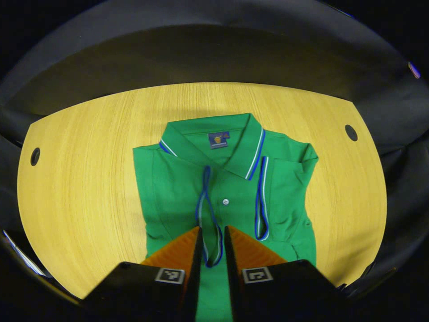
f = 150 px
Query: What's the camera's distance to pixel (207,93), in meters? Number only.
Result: 0.262
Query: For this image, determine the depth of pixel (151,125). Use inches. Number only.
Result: 9.1
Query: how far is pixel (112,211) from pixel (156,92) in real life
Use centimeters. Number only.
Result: 27.7
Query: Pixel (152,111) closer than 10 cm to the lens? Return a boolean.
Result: false
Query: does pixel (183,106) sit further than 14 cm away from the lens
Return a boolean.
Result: true
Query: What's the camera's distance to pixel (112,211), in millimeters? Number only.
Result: 192
